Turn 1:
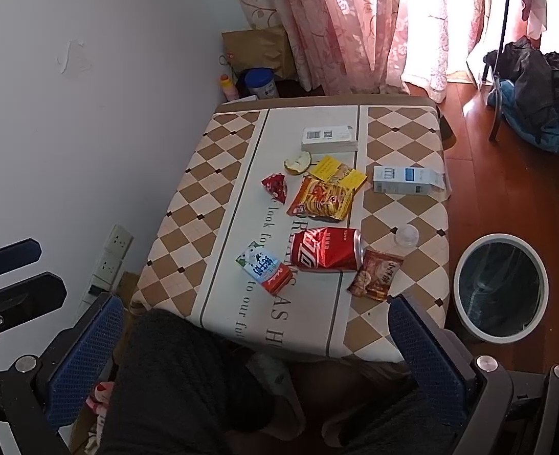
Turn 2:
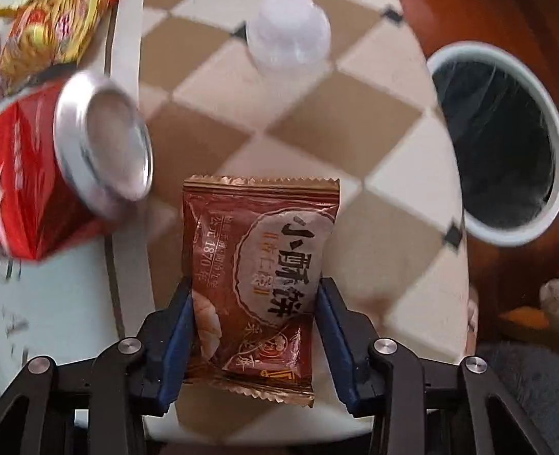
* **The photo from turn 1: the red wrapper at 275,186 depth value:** 59.8 centimetres.
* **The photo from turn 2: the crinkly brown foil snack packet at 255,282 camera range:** 10.7 centimetres.
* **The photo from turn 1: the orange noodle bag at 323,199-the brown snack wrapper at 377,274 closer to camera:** The brown snack wrapper.
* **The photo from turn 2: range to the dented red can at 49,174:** 9.1 centimetres.
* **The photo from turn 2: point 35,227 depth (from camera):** 9.4 centimetres.
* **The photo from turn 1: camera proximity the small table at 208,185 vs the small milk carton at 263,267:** The small milk carton.
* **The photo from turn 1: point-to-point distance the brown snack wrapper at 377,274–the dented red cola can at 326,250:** 9.0 centimetres.
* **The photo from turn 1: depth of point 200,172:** 71.3 centimetres.
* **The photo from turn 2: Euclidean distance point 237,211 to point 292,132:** 5.3 centimetres.
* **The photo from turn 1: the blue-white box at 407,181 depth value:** 52.0 centimetres.
